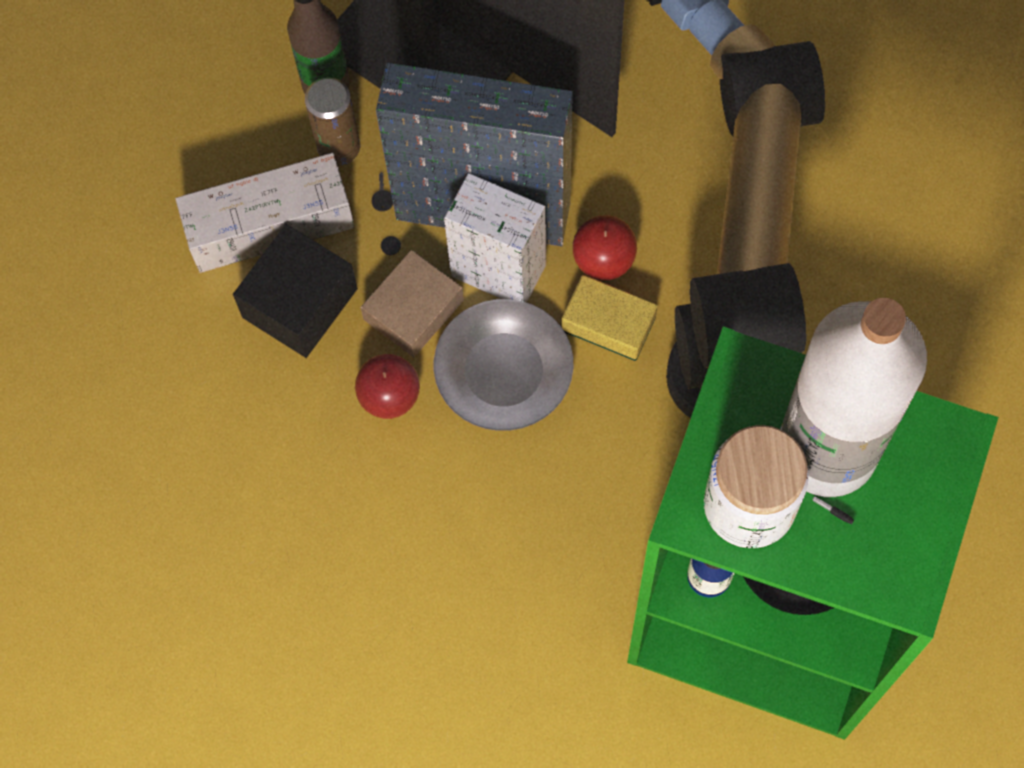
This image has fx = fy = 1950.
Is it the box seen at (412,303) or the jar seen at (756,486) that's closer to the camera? Looks like the jar.
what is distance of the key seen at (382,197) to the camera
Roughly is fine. Roughly 8 ft.
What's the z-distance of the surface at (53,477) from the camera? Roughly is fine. Looks like 7 ft.
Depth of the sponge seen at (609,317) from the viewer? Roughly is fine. That's 7 ft.
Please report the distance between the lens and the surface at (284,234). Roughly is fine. 7 ft or so.
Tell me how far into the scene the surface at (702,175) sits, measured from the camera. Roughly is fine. Estimated at 8 ft.
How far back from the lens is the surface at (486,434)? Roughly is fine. Roughly 7 ft.
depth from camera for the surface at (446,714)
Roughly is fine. Maybe 7 ft.
